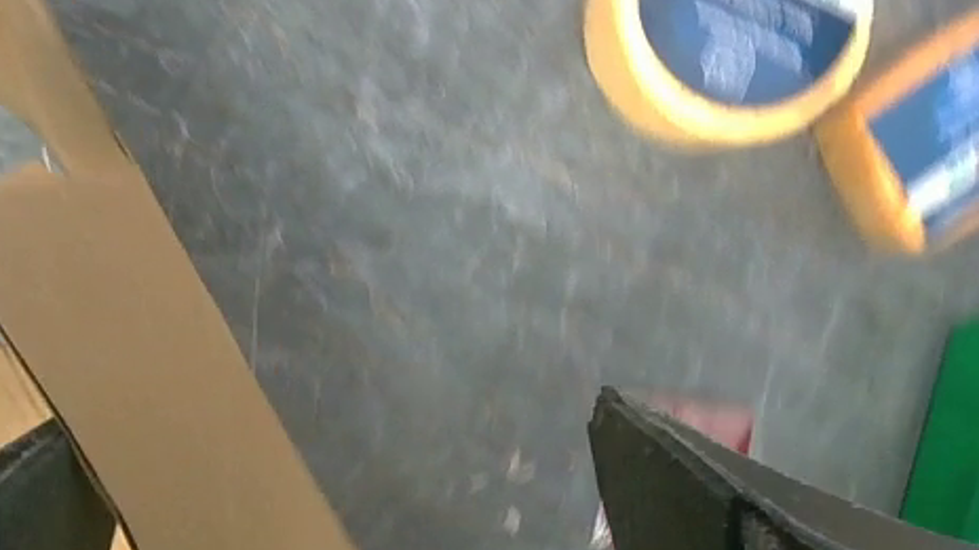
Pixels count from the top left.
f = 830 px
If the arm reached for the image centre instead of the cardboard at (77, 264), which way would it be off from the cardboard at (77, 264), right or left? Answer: Right.
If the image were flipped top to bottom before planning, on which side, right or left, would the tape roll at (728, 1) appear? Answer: Right.
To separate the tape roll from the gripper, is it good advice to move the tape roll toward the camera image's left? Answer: No.
